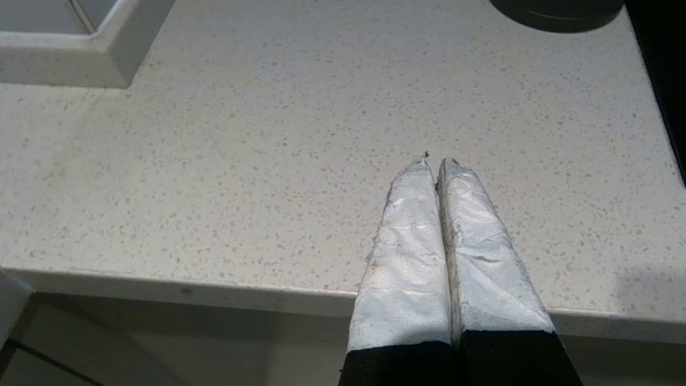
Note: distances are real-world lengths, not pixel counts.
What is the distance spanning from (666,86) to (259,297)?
0.377m

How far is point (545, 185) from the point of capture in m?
0.354

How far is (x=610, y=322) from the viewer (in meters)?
0.299

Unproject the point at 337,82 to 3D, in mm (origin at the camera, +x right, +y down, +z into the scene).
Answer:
(-4, -96, 434)

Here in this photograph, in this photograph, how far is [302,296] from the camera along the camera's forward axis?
32.5 cm

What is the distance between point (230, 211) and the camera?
36.3cm

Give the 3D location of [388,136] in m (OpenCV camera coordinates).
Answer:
(0.037, -0.046, 0.393)

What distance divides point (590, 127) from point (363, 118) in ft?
0.609

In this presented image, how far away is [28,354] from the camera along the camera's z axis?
0.400 meters

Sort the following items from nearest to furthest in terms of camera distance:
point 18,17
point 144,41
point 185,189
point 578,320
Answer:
point 578,320, point 185,189, point 18,17, point 144,41

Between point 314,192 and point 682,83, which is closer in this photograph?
point 314,192

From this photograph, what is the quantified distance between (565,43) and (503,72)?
0.076 metres

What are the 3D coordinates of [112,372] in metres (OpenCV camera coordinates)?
(-0.232, 0.181, 0.517)

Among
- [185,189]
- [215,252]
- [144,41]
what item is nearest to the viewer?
[215,252]

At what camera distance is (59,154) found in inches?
16.06

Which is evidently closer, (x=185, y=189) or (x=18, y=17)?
(x=185, y=189)

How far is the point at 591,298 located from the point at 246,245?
23.2 cm

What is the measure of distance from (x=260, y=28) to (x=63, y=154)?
20.5cm

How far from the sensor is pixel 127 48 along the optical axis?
444 millimetres

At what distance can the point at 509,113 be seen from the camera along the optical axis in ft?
1.310

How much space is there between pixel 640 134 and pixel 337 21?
29.3 centimetres

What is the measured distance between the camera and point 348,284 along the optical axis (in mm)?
321

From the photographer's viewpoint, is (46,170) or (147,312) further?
(147,312)
